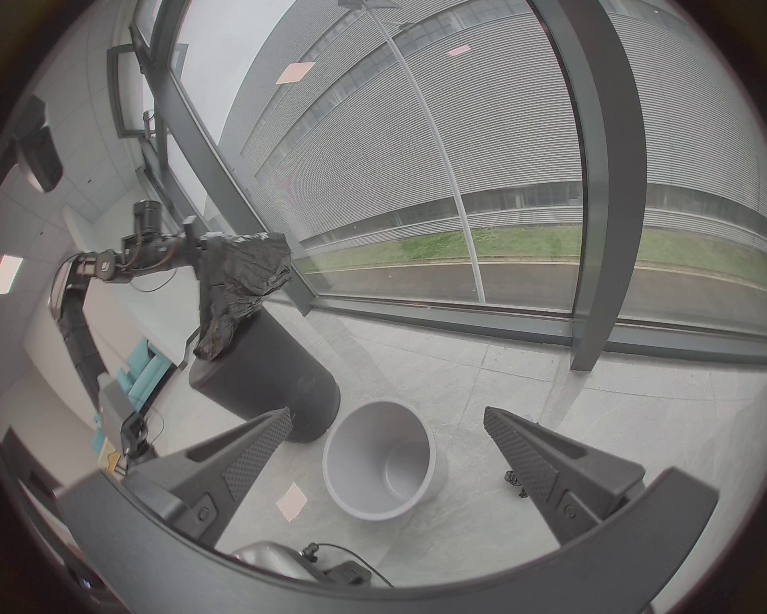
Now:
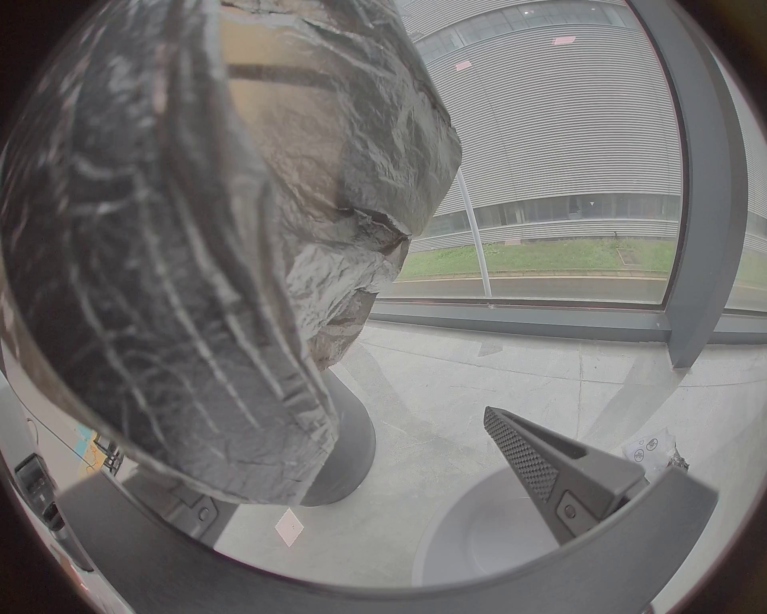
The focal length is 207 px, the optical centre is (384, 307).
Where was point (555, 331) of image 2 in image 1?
[466, 330]
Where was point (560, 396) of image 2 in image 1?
[457, 377]
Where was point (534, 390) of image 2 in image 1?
[440, 371]
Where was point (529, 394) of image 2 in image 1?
[436, 374]
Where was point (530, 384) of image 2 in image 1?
[439, 367]
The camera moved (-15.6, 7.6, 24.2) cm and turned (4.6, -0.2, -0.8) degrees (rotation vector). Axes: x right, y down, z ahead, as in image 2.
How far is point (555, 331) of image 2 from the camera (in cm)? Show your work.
Same point in image 1: (466, 330)
Lens distortion: too large to triangulate
Estimated depth ~ 44.2 cm
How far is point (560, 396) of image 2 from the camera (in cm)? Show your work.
Same point in image 1: (457, 377)
Lens distortion: too large to triangulate
Estimated depth ~ 34.1 cm
